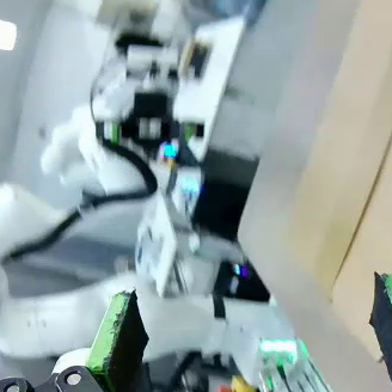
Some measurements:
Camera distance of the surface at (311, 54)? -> ~3 ft
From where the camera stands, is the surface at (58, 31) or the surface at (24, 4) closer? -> The surface at (24, 4)
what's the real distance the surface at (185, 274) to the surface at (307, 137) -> ~5 ft
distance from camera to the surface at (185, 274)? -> ~7 ft
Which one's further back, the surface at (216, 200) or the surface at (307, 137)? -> The surface at (216, 200)
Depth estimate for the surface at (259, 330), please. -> ~3 ft
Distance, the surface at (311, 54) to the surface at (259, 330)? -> ~2 ft
